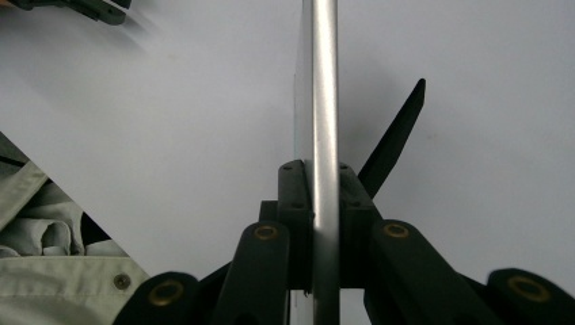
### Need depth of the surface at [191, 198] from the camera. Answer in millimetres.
The surface at [191, 198] sits about 266 millimetres away.

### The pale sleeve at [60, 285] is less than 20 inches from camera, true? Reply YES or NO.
YES

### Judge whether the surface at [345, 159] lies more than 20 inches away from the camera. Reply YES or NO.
NO

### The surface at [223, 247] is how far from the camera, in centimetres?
25.9 centimetres.

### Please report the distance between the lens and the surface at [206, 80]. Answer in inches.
10.8 inches from the camera.

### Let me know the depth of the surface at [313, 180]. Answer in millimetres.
Roughly 77 millimetres from the viewpoint.

